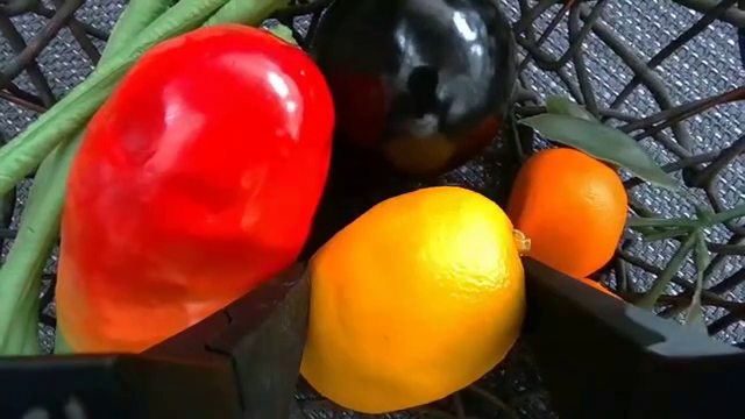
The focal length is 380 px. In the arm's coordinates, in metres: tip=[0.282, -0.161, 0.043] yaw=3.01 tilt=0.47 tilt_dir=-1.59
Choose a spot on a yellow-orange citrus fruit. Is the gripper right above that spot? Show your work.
Yellow-orange citrus fruit: pixel (413, 290)
Going straight down, the gripper lands at: (416, 273)
Gap right in the picture: about -0.001 m
Gap up in the picture: about -0.002 m
Picture right, in the arm's axes = (cos(yaw), sin(yaw)) = (cos(3.01), sin(3.01)) = (-0.991, 0.131)
Picture up, in the arm's axes = (-sin(yaw), cos(yaw)) = (-0.131, -0.991)
Move = gap right * picture right + gap up * picture up = -0.001 * (-0.991, 0.131) + (-0.002) * (-0.131, -0.991) = (0.001, 0.002) m
New position = tip + move = (0.282, -0.161) + (0.001, 0.002) = (0.283, -0.159) m
Distance to move = sqrt(0.001^2 + 0.002^2) = 0.002 m
Lined up (within 0.02 m)? 0.002 < 0.02, so yes
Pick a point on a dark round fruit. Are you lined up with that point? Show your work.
Dark round fruit: pixel (413, 76)
Going straight down, the gripper lands at: (416, 273)
Gap right in the picture: about 0.000 m
Gap up in the picture: about 0.049 m
Picture right, in the arm's axes = (cos(yaw), sin(yaw)) = (cos(3.01), sin(3.01)) = (-0.991, 0.131)
Picture up, in the arm's axes = (-sin(yaw), cos(yaw)) = (-0.131, -0.991)
Move = gap right * picture right + gap up * picture up = 0.000 * (-0.991, 0.131) + 0.049 * (-0.131, -0.991) = (-0.006, -0.049) m
New position = tip + move = (0.282, -0.161) + (-0.006, -0.049) = (0.276, -0.210) m
Distance to move = sqrt((-0.006)^2 + (-0.049)^2) = 0.049 m
Lined up (within 0.02 m)? 0.049 >= 0.02, so no
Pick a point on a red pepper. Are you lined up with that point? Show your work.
Red pepper: pixel (187, 175)
Going straight down, the gripper lands at: (416, 273)
Gap right in the picture: about -0.049 m
Gap up in the picture: about 0.023 m
Picture right, in the arm's axes = (cos(yaw), sin(yaw)) = (cos(3.01), sin(3.01)) = (-0.991, 0.131)
Picture up, in the arm's axes = (-sin(yaw), cos(yaw)) = (-0.131, -0.991)
Move = gap right * picture right + gap up * picture up = -0.049 * (-0.991, 0.131) + 0.023 * (-0.131, -0.991) = (0.046, -0.029) m
New position = tip + move = (0.282, -0.161) + (0.046, -0.029) = (0.328, -0.190) m
Distance to move = sqrt(0.046^2 + (-0.029)^2) = 0.054 m
Lined up (within 0.02 m)? 0.054 >= 0.02, so no
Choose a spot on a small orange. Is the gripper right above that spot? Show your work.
Small orange: pixel (570, 210)
Going straight down, the gripper lands at: (416, 273)
Gap right in the picture: about 0.044 m
Gap up in the picture: about 0.018 m
Picture right, in the arm's axes = (cos(yaw), sin(yaw)) = (cos(3.01), sin(3.01)) = (-0.991, 0.131)
Picture up, in the arm's axes = (-sin(yaw), cos(yaw)) = (-0.131, -0.991)
Move = gap right * picture right + gap up * picture up = 0.044 * (-0.991, 0.131) + 0.018 * (-0.131, -0.991) = (-0.046, -0.012) m
New position = tip + move = (0.282, -0.161) + (-0.046, -0.012) = (0.236, -0.173) m
Distance to move = sqrt((-0.046)^2 + (-0.012)^2) = 0.048 m
Lined up (within 0.02 m)? 0.048 >= 0.02, so no
